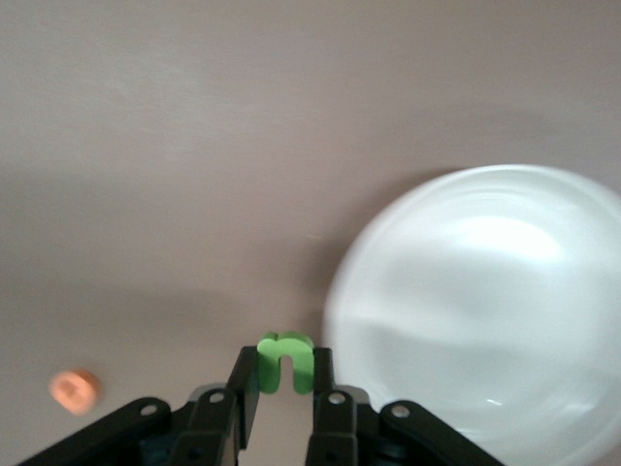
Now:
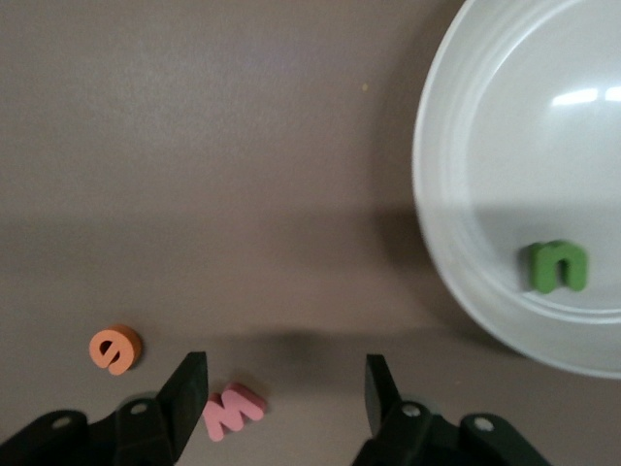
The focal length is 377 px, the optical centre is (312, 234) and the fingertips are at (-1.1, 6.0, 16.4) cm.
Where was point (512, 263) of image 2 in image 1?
[387, 385]
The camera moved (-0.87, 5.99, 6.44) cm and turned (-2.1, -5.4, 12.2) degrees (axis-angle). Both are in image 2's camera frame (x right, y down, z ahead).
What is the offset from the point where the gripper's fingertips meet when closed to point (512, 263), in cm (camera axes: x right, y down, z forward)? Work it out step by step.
Match in image 1: (387, 385)
Lens distortion: small
With the camera's turn undone = (387, 385) rotated by (2.1, 5.4, -12.2) degrees = (453, 350)
Disparity in y = 350 − 263 = 87 px
Pixels from centre = 350 − 234 = 116 px
Depth = (focal length × move down − pixels from centre × move ahead) ÷ disparity = (377 × 5.99 − 116 × 6.44) ÷ 87 = (2258.23 − 747.04) ÷ 87 = 1511.19 ÷ 87 = 17.4 cm
Right of the camera = (x − centre x) × depth ÷ focal length = (512 − 312) × 17.4 ÷ 377 = 9.2 cm
Down from the camera = (y − centre y) × depth ÷ focal length = (263 − 234) × 17.4 ÷ 377 = 1.3 cm
From the fingertips = (right, down, depth) − fingertips = (9.2, 1.3, 17.4) − (-1.1, 6.0, 16.4) = (10.3, -4.7, 1.0) cm
Would the fingertips close on that exact spot? no
